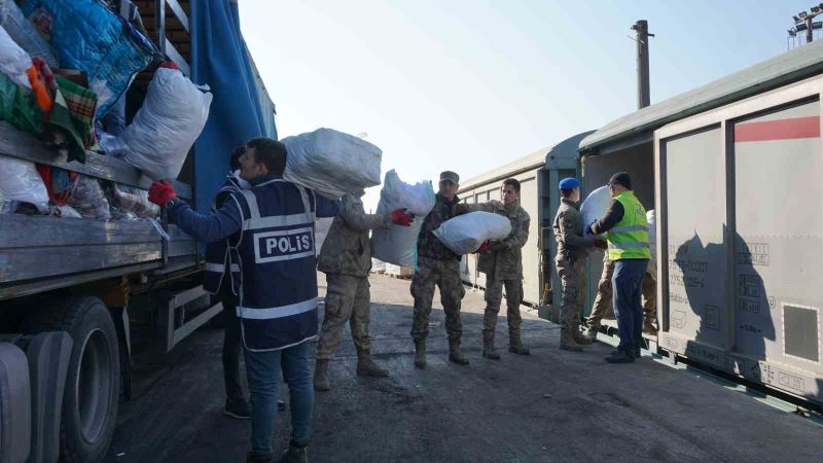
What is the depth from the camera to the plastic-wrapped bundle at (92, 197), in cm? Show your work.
Edge pixels: (89, 177), (89, 218)
Real size parallel to the image plane ~ 19.4 cm
Apparent size = 218 - 177 = 41 px
Focal length ~ 570 px
Depth = focal length * real size / apparent size = 570 * 19.4 / 41 = 269.7 cm
